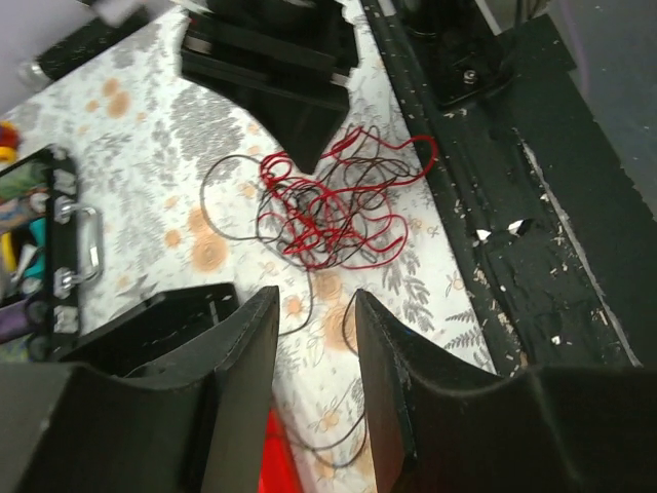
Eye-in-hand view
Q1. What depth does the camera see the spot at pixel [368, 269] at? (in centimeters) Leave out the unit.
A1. 36.2

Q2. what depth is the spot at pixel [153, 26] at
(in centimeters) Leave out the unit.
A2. 56.1

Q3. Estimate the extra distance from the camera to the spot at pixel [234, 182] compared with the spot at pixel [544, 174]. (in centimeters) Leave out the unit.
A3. 11.4

